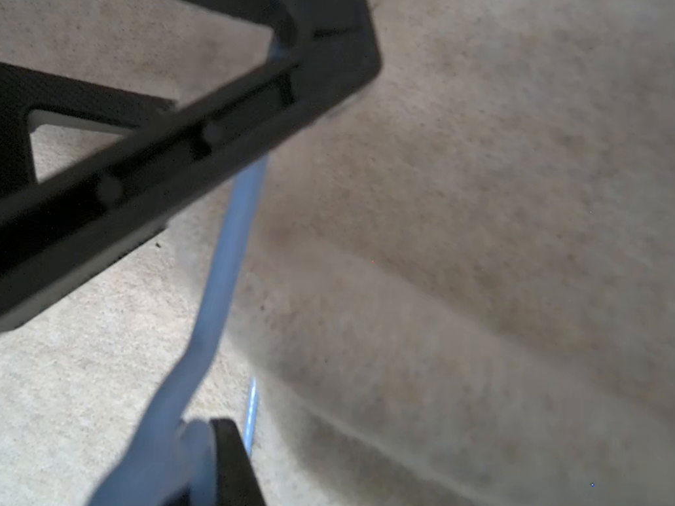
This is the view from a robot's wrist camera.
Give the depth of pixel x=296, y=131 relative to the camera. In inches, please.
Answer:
about 3 inches
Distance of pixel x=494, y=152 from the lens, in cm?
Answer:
about 15 centimetres
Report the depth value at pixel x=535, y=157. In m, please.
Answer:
about 0.15 metres
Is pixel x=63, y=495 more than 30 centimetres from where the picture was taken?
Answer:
no
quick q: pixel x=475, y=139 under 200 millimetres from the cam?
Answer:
yes
